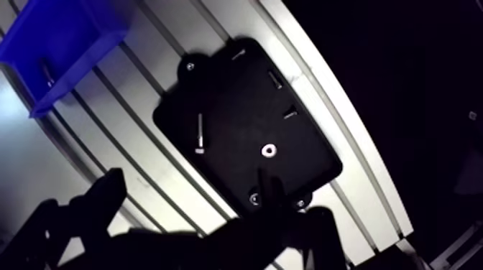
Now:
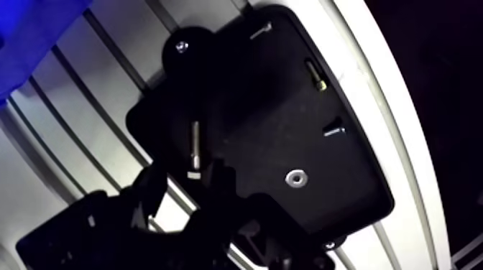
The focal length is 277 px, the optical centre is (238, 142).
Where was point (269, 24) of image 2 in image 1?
[243, 49]
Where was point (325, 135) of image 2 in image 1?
[284, 118]
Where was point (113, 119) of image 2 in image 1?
[140, 117]
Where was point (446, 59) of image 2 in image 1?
[410, 64]
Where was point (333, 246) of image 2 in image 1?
[303, 205]
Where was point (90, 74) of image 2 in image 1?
[124, 85]
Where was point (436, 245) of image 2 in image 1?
[391, 206]
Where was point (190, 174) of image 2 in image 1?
[196, 150]
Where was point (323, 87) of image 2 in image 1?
[280, 87]
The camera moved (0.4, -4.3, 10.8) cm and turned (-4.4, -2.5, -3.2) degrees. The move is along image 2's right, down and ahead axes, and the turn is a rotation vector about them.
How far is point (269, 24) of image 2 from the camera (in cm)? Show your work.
In image 1: (243, 49)
Lens distortion: too large to triangulate
Depth by eye ≈ 16.7 cm
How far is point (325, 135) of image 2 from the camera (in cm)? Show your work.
In image 1: (284, 118)
Lens distortion: small
With the camera's turn undone = (284, 118) rotated by (4.4, 2.5, 3.2) degrees = (299, 99)
Disparity in y = 99 - 135 = -36 px
Pixels from centre = 99 - 142 = -43 px
Depth = (focal length * move down - pixels from centre * move ahead) / disparity = (277 * (-4.3) - (-43) * 10.8) / (-36) = (-1191.1 - (-464.4)) / (-36) = -726.7 / (-36) = 20.2 cm
